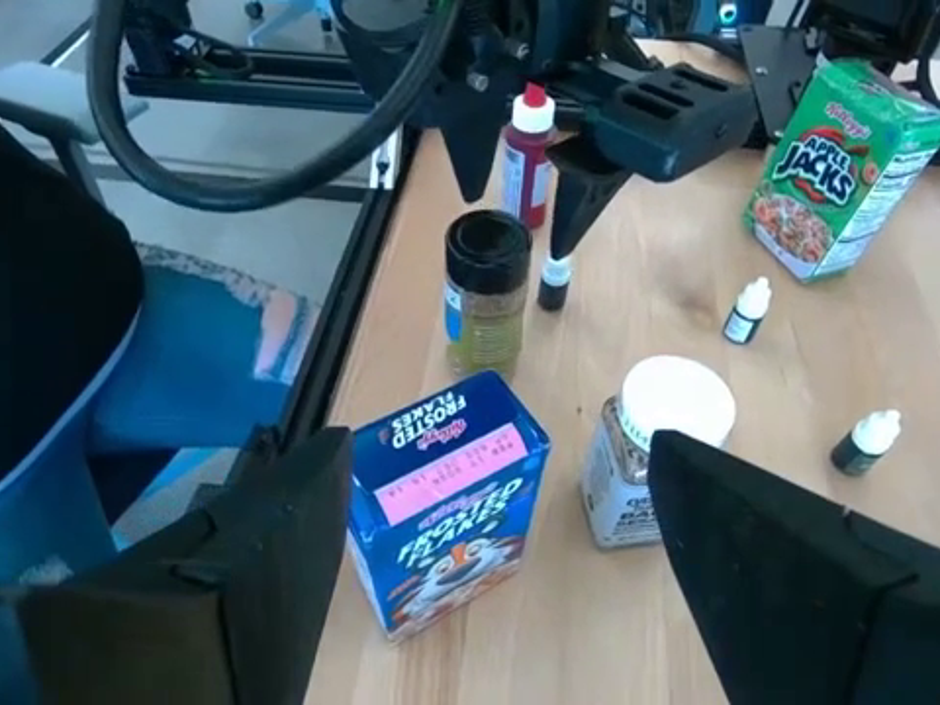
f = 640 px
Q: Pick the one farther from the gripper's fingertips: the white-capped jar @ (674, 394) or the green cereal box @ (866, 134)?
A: The green cereal box
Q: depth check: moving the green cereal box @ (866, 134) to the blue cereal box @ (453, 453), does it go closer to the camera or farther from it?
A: Closer
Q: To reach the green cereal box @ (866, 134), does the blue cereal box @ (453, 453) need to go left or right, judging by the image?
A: Right
